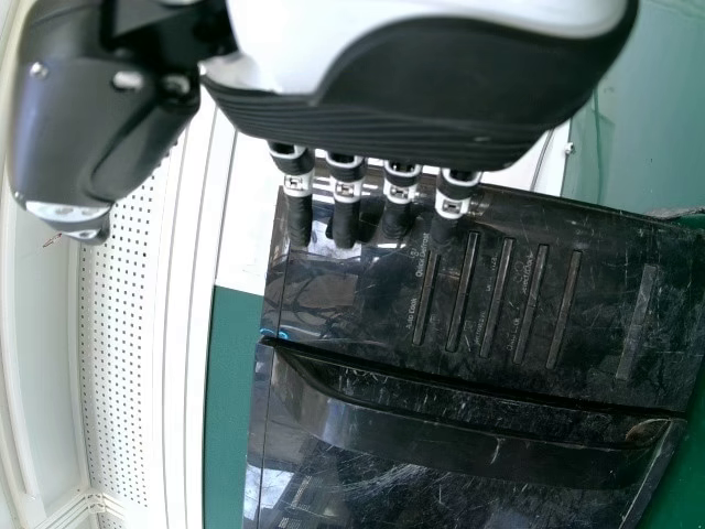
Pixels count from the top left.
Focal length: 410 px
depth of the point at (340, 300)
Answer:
The point at (340, 300) sits about 22.1 centimetres away.
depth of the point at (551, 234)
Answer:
The point at (551, 234) sits about 20.5 centimetres away.
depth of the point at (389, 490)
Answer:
The point at (389, 490) sits about 19.9 centimetres away.
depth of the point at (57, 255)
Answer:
The point at (57, 255) sits about 72.0 centimetres away.
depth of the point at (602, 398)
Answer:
The point at (602, 398) sits about 20.5 centimetres away.
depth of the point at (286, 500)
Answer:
The point at (286, 500) sits about 21.1 centimetres away.
